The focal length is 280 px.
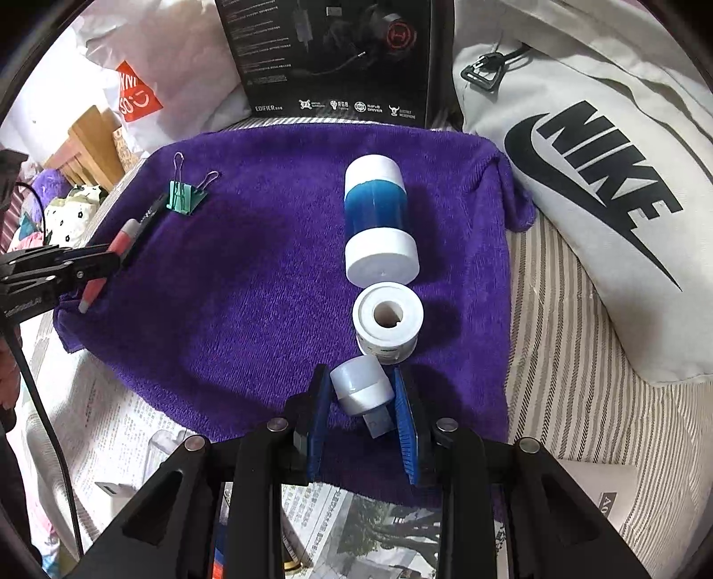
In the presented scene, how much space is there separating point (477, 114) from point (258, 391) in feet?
0.805

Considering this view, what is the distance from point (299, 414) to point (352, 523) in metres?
0.074

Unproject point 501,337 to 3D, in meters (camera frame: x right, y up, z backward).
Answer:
(0.056, -0.014, -0.100)

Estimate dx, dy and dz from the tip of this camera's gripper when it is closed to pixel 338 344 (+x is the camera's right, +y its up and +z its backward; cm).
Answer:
(-1.3, 1.6, -0.7)

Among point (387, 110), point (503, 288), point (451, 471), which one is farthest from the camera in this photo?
point (387, 110)

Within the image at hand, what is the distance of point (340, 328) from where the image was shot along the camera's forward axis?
139mm

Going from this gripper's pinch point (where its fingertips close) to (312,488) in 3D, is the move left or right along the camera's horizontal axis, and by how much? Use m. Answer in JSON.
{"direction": "left", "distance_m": 0.025}

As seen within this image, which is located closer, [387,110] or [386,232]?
[386,232]

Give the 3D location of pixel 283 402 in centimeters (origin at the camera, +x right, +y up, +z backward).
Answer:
(-3.9, -4.9, -12.5)

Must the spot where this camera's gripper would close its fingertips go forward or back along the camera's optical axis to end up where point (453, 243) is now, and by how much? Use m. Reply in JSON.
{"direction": "forward", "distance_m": 0.025}

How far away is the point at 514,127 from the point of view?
135 millimetres

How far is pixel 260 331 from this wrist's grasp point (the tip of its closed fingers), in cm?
6.2

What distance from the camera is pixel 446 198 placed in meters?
0.167

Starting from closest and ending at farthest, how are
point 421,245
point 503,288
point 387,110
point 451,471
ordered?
point 451,471 < point 503,288 < point 421,245 < point 387,110

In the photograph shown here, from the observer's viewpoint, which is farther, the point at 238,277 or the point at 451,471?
the point at 238,277

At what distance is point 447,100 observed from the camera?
20.3 centimetres

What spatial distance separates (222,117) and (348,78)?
168mm

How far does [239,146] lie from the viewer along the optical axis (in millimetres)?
193

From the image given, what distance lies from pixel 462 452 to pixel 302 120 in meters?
0.314

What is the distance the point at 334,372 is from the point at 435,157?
15.1cm

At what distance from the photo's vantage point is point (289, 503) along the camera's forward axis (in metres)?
0.106

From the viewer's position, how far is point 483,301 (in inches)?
4.48

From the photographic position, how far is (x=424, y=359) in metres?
0.129

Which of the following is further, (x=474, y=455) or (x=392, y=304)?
(x=392, y=304)

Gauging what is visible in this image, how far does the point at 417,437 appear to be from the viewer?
71 millimetres

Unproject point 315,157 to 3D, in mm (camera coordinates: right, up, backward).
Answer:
(-36, 113, -189)

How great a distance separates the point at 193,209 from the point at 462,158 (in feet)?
0.695
